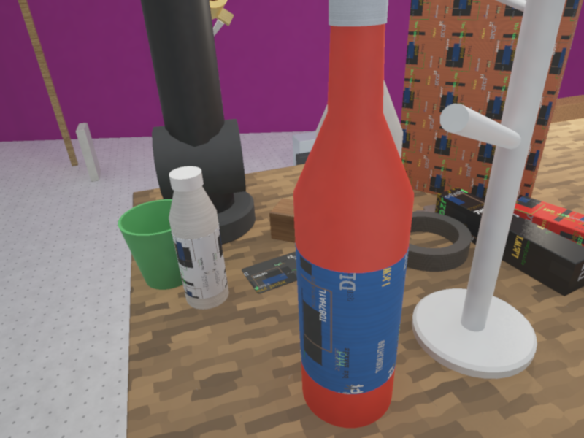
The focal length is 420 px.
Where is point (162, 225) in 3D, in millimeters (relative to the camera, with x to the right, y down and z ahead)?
(-159, 8, 516)

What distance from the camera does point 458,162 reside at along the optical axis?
621mm

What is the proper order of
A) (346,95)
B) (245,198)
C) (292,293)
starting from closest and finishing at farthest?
(346,95)
(292,293)
(245,198)

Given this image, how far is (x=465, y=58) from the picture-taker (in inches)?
21.87

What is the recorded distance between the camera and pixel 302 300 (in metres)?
0.293

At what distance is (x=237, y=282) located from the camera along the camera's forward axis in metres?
0.494

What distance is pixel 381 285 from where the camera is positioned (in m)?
0.263

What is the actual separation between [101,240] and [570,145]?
2219 millimetres

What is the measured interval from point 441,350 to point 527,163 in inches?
12.85

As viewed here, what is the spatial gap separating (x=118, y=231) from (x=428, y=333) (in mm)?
2312

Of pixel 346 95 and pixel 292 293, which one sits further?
pixel 292 293

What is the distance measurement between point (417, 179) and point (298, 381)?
1.358 ft

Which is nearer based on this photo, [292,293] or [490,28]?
[292,293]

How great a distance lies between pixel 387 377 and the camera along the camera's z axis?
0.316 metres

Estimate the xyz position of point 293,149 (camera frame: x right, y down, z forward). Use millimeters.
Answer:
(8, -483, 2924)

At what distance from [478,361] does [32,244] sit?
2.534m

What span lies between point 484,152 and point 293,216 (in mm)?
288

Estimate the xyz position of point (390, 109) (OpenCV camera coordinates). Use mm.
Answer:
(81, -90, 346)

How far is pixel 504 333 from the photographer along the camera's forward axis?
387 millimetres

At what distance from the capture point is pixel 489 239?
343 millimetres

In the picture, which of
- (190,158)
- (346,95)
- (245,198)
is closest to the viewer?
(346,95)

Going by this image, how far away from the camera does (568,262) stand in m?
0.433
